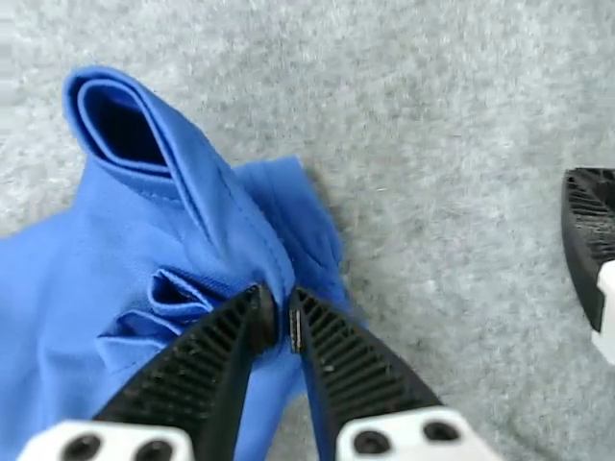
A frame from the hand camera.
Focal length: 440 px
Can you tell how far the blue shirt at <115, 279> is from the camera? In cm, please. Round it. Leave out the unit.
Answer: 18
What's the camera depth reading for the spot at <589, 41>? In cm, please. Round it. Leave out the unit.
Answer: 23
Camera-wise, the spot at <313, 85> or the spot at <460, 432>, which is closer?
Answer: spot at <460, 432>
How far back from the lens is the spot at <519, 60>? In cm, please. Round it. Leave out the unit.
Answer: 22
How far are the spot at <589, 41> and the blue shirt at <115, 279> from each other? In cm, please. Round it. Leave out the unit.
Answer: 26
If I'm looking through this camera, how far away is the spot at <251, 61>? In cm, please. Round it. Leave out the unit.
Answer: 21
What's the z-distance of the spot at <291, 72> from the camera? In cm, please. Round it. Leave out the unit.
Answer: 21
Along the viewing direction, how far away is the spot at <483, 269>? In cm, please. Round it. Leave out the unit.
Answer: 21
